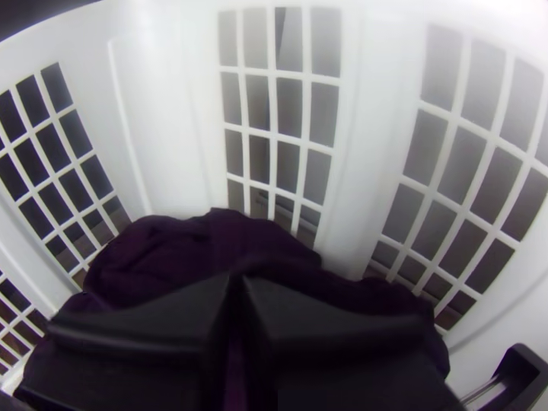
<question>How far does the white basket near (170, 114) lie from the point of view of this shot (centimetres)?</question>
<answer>Roughly 17.7 cm.</answer>
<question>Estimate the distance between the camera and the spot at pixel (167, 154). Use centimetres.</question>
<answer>Roughly 19.8 cm.</answer>
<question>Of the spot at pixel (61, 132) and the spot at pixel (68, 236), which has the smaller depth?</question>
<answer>The spot at pixel (61, 132).</answer>
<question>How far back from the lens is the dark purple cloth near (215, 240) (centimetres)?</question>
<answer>Roughly 18.0 cm.</answer>
